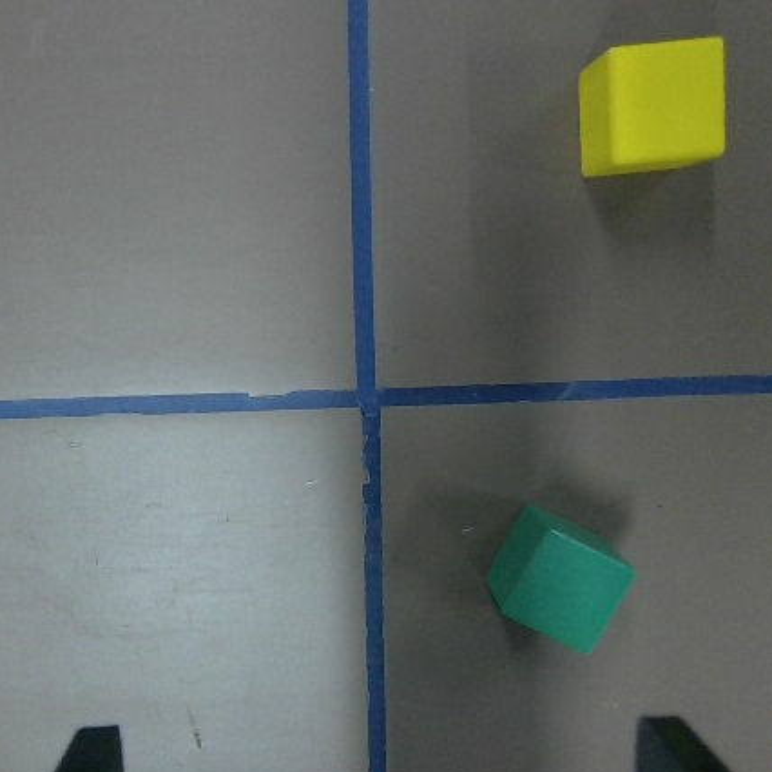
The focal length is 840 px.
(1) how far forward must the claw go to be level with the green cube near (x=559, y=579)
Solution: roughly 0.245 meters
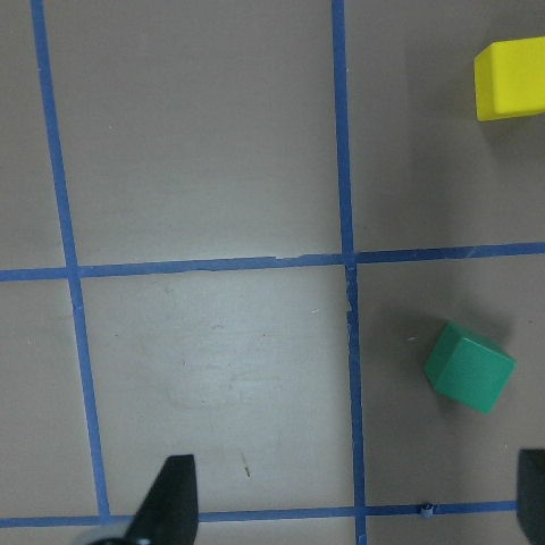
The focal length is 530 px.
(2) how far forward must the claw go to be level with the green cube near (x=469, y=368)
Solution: roughly 0.250 meters
